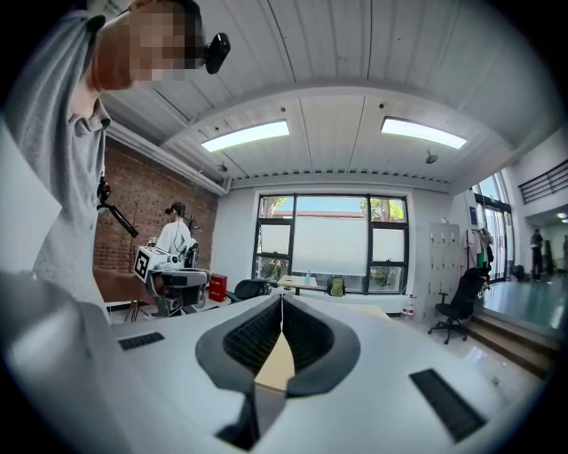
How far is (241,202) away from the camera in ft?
10.25

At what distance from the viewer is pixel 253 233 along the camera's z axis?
3.08 meters

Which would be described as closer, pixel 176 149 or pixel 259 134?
pixel 259 134

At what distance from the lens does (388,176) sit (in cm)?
222.2

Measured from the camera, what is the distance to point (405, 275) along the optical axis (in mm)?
2178

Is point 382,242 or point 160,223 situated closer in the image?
point 160,223

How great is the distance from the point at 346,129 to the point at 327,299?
279.5 centimetres

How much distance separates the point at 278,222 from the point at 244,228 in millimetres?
789

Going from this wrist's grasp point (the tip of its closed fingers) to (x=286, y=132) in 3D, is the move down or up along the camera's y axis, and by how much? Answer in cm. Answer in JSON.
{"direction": "up", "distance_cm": 112.0}

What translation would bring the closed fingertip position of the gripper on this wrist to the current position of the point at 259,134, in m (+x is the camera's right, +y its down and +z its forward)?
(-0.258, -1.136, 1.227)

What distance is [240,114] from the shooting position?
1.36 m

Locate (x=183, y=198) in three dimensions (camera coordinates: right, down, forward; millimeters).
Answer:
(-2010, -629, 2318)

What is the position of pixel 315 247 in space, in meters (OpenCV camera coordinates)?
(0.701, 0.401, 2.829)

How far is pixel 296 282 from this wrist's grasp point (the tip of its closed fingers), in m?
2.11

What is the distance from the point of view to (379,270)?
7.930 feet

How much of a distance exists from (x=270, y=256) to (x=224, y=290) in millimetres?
1239

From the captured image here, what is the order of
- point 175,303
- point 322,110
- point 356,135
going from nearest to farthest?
1. point 175,303
2. point 322,110
3. point 356,135

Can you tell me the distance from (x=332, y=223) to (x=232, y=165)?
2.46 metres

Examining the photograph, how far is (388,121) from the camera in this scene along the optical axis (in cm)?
86.6

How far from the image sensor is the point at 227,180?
3.09m

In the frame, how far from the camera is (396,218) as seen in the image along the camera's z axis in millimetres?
2457

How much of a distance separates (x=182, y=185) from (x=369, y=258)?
4.09m

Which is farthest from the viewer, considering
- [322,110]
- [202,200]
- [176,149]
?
[202,200]

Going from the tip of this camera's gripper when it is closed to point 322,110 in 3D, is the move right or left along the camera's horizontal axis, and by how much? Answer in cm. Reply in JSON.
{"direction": "right", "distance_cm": 46.9}

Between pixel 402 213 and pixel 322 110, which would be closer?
pixel 322 110

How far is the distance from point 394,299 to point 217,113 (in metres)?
3.98

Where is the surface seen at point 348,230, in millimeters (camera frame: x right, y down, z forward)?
(1398, 37, 2706)
